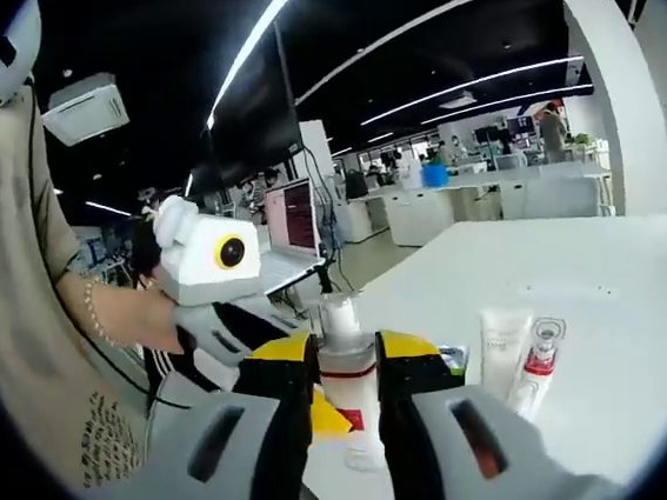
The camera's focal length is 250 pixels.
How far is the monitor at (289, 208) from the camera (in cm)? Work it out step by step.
True span ≈ 21.9 cm
Opposite edges: (287, 185), (295, 252)
Span in pixels = √((295 − 287)² + (252 − 185)²) = 67 px
Depth = focal length × true span / span in pixels = 250 × 21.9 / 67 = 81.7 cm
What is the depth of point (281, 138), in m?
0.532
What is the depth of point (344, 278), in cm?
261.5
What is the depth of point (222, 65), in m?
2.026
